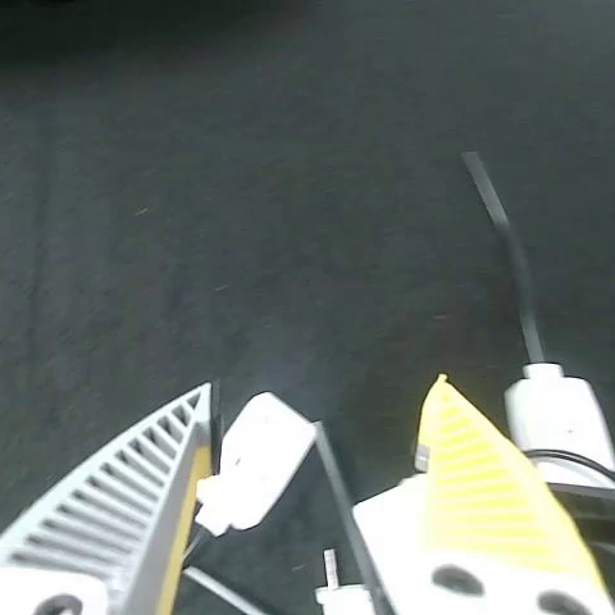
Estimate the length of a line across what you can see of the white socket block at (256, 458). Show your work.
Actual size ≈ 6.1 cm
Edges: (209, 530), (291, 408)
Size in the image = √((291 - 209)² + (530 - 408)²) = 147 px
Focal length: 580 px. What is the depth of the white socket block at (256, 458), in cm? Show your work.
Depth = focal length × actual size / size in the image = 580 × 6.1 / 147 = 24.1 cm
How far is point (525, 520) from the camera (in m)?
0.085
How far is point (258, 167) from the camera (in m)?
0.322
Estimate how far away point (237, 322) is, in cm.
28.3
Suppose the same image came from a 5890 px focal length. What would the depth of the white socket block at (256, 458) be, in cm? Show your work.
Depth = focal length × actual size / size in the image = 5890 × 6.1 / 147 = 244.4 cm
